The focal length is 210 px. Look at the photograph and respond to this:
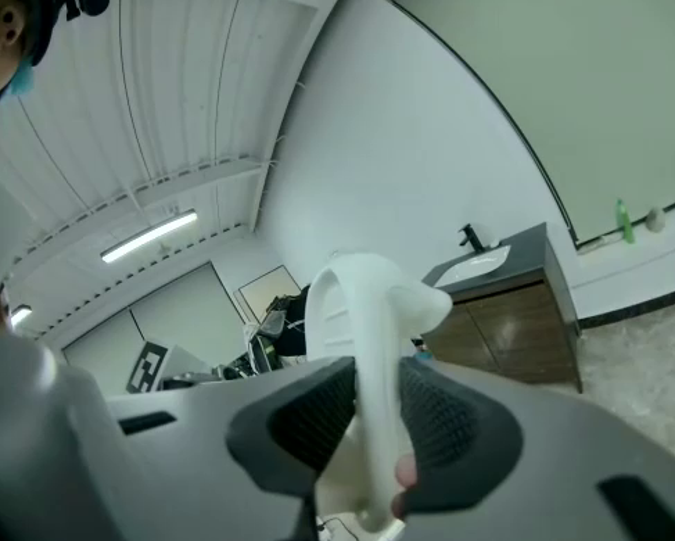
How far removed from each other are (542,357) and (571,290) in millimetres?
487

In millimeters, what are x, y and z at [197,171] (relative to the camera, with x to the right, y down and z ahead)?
(-1548, -1012, 1973)

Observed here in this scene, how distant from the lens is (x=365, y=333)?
4.29 inches

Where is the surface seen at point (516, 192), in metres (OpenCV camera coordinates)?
(0.893, -0.388, 0.773)

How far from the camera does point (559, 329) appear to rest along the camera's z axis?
523 mm

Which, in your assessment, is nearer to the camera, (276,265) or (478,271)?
(478,271)

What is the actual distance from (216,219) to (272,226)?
889 mm

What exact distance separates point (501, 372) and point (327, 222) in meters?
1.902

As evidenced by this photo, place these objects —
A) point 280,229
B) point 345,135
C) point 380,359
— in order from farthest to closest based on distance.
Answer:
1. point 280,229
2. point 345,135
3. point 380,359

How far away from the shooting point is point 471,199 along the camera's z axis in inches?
38.43

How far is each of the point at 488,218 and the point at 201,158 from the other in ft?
8.567

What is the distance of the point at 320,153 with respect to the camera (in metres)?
1.726

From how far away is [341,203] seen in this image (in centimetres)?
183.2

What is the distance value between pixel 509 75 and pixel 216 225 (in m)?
3.916

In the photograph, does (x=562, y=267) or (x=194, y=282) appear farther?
(x=194, y=282)

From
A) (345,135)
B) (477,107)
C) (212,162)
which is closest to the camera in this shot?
(477,107)

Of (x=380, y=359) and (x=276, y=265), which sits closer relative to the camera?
(x=380, y=359)

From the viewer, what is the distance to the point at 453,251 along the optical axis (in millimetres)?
1222

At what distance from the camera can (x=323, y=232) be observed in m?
2.272

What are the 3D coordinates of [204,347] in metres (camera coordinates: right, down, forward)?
(-2.207, 1.274, 3.219)

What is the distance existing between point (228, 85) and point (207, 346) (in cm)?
354.3

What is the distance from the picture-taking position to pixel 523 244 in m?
0.713

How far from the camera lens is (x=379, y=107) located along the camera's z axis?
3.659ft
